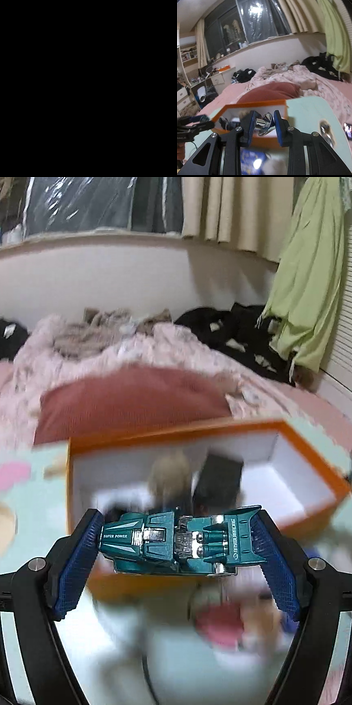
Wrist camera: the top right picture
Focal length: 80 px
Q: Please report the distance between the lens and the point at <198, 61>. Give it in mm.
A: 1500 mm
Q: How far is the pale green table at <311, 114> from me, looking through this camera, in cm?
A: 22.6 cm
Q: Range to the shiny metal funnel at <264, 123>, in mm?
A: 102 mm
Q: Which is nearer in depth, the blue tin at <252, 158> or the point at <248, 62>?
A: the blue tin at <252, 158>
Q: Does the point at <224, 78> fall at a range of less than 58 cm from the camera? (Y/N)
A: N
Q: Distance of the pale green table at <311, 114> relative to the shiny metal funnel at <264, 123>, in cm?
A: 19.9 cm
